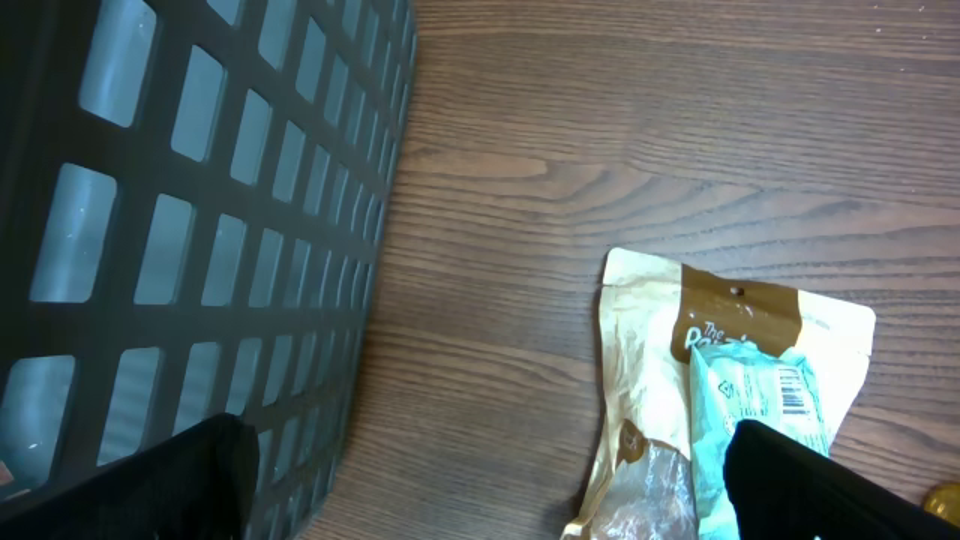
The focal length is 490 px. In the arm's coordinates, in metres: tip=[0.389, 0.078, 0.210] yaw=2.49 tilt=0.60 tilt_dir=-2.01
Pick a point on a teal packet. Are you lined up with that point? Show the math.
Teal packet: at (752, 384)
Where the gripper would land if lowered straight down: (527, 367)
Offset right in the image ≈ 0.116 m
Offset up in the image ≈ -0.003 m
Image right, in the arm's axes = (cos(yaw), sin(yaw)) = (cos(2.49), sin(2.49)) = (-0.795, 0.606)
Image up, in the arm's axes = (-sin(yaw), cos(yaw)) = (-0.606, -0.795)
Move = offset right × image right + offset up × image up = 0.116 × (-0.795, 0.606) + (-0.003) × (-0.606, -0.795) = (-0.090, 0.073) m
Goal = tip + move = (0.389, 0.078) + (-0.090, 0.073) = (0.299, 0.151) m
Length of the move = √((-0.090)² + 0.073²) = 0.116 m
Lined up (within 0.02 m)? 0.116 ≥ 0.02, so no
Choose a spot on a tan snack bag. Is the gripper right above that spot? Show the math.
Tan snack bag: at (675, 308)
Where the gripper would land if lowered straight down: (527, 367)
Offset right in the image ≈ 0.083 m
Offset up in the image ≈ 0.036 m
Image right, in the arm's axes = (cos(yaw), sin(yaw)) = (cos(2.49), sin(2.49)) = (-0.795, 0.606)
Image up, in the arm's axes = (-sin(yaw), cos(yaw)) = (-0.606, -0.795)
Move = offset right × image right + offset up × image up = 0.083 × (-0.795, 0.606) + 0.036 × (-0.606, -0.795) = (-0.088, 0.022) m
Goal = tip + move = (0.389, 0.078) + (-0.088, 0.022) = (0.301, 0.100) m
Length of the move = √((-0.088)² + 0.022²) = 0.091 m
Lined up (within 0.02 m)? 0.091 ≥ 0.02, so no
